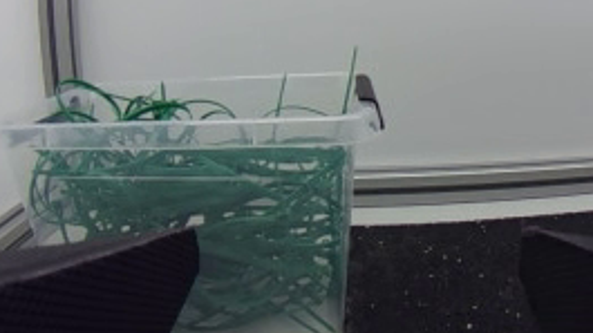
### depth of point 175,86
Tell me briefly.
46.0 cm.

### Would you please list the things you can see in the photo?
I can see a clear plastic bin, thin green strips, two dark gripper fingers, a speckled black surface, metal framing and pale wall panels.

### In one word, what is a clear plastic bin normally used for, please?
Storage

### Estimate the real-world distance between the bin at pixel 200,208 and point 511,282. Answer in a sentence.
That's roughly 25.8 cm.

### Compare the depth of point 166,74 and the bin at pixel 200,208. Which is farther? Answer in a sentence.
Point 166,74 is more distant.

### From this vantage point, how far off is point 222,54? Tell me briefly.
Looks like 61.6 cm.

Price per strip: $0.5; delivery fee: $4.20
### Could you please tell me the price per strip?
The price per strip is $0.5.

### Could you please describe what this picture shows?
A clear plastic bin filled with a tangle of thin green strips stands by a pale wall, with dark gripper fingers visible at the edges of the view.

